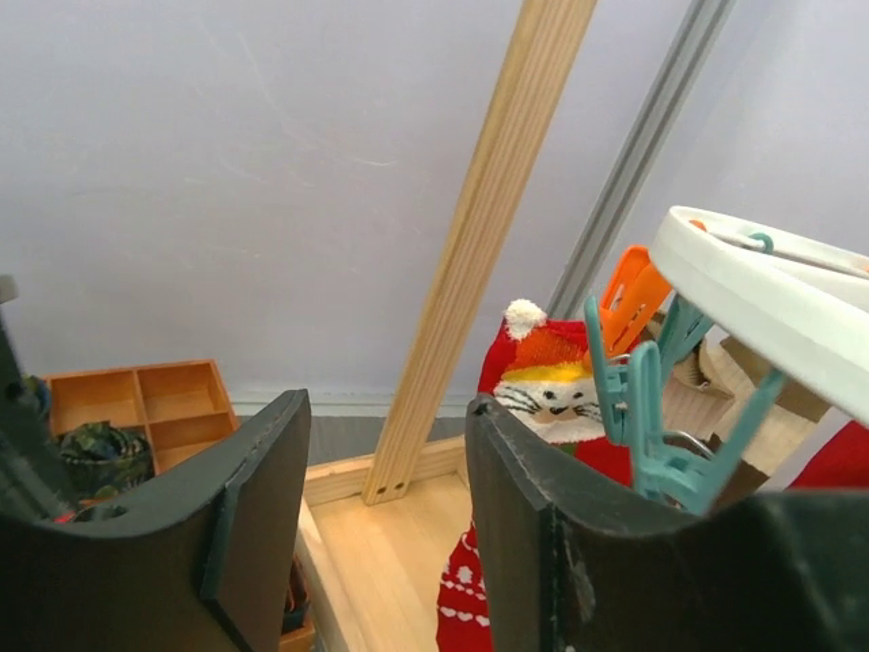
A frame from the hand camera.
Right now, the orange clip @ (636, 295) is 14.5 centimetres from the gripper tips.
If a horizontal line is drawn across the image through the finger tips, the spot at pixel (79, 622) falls below it.
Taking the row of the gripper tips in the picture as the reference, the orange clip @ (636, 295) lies above it.
